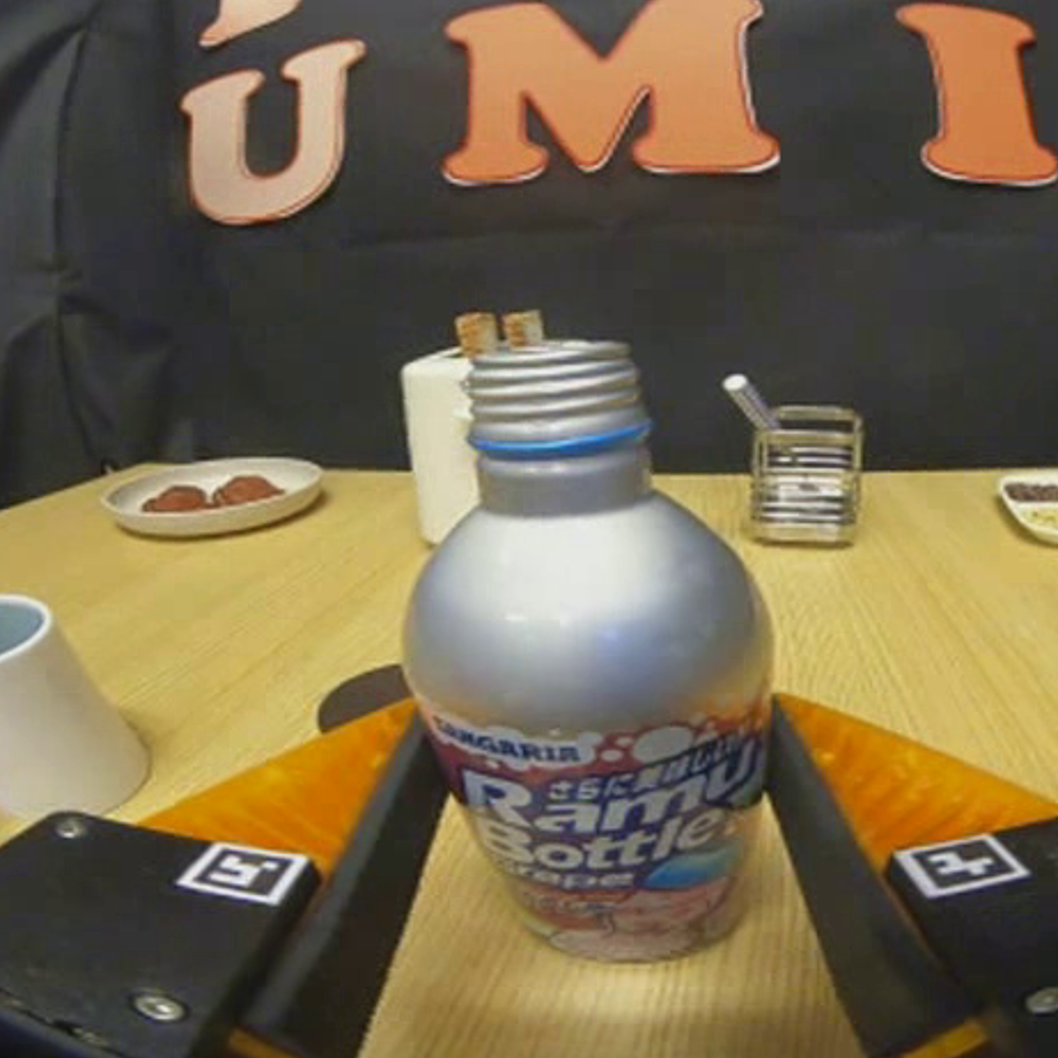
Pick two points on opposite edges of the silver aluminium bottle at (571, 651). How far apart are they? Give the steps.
Actual span ≈ 5.9 cm
Endpoints: (405, 651), (772, 651)
Apparent span = 772 - 405 = 367 px
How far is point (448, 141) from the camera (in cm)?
72.2
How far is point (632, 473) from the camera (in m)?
0.114
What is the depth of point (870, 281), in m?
0.695
